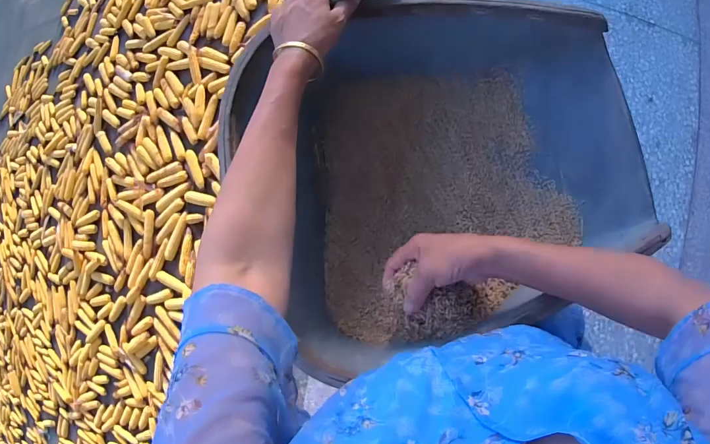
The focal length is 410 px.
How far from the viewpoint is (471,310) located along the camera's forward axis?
0.434 metres

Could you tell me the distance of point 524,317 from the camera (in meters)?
0.391

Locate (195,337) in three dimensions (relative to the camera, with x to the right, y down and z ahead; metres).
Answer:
(-0.103, 0.070, 0.237)

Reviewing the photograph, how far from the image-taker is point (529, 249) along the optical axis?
361mm

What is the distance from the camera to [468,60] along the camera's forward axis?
538mm

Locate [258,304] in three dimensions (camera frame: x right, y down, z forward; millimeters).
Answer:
(-67, 55, 271)

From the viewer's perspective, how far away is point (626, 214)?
427mm

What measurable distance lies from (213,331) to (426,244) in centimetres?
25.0

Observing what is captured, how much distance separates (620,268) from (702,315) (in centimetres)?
11.2

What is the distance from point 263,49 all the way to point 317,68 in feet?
0.310

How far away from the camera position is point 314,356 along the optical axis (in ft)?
1.484

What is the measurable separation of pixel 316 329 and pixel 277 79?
0.997 ft

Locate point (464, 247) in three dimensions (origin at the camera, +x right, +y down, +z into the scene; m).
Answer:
(0.108, 0.025, 0.390)

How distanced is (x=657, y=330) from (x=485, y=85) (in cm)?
39.5

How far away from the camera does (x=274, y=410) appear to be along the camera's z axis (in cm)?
22.6

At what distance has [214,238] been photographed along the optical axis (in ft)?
0.998

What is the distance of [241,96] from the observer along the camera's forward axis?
448 mm

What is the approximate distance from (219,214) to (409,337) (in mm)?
285
